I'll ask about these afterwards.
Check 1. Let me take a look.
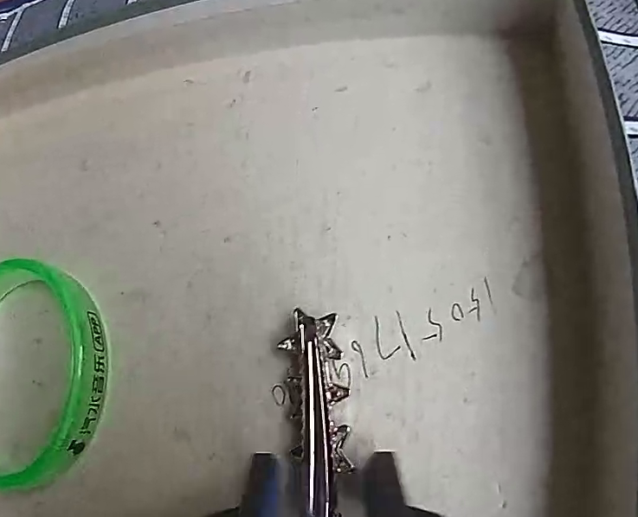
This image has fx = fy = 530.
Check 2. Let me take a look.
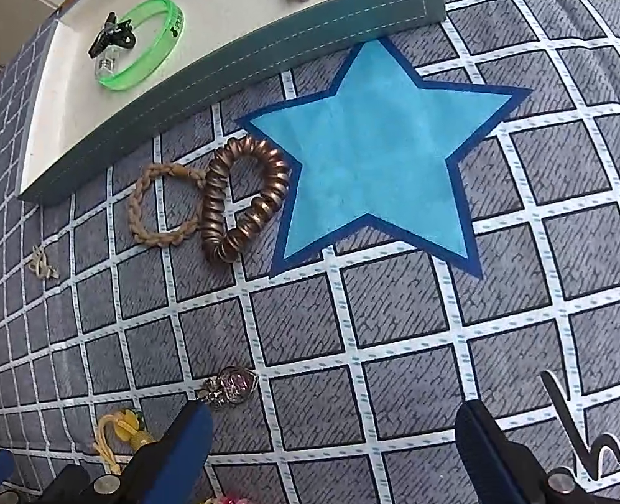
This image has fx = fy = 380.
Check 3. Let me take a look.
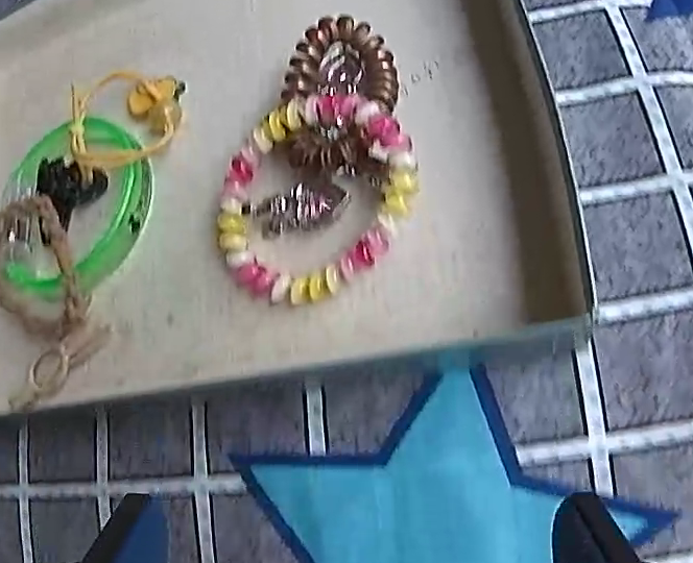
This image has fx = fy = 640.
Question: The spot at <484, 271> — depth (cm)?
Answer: Around 20.1cm.

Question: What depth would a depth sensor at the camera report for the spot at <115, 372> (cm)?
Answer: Around 23.1cm.

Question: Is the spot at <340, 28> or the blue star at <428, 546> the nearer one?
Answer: The blue star at <428, 546>.

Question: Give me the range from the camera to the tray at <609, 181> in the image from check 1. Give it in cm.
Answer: Around 11.5cm.

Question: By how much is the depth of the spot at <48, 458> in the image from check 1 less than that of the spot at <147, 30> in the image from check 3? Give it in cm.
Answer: 14.8cm.

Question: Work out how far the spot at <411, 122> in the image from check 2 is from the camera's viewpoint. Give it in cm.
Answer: Around 16.1cm.

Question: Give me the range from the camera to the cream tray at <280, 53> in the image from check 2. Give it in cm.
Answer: Around 17.4cm.

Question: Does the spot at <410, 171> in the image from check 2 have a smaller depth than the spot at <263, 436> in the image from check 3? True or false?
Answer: True.

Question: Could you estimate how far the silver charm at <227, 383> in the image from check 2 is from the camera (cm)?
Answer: Around 16.8cm.

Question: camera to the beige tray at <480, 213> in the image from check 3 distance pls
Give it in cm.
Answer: Around 20.7cm.

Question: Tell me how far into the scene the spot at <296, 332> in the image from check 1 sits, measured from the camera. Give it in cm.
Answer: Around 14.1cm.

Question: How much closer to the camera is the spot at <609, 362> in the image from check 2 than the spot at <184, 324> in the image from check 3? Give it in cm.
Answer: 11.3cm.

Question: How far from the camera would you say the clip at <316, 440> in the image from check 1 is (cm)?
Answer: Around 12.8cm.

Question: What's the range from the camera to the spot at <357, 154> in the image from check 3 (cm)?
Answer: Around 21.0cm.

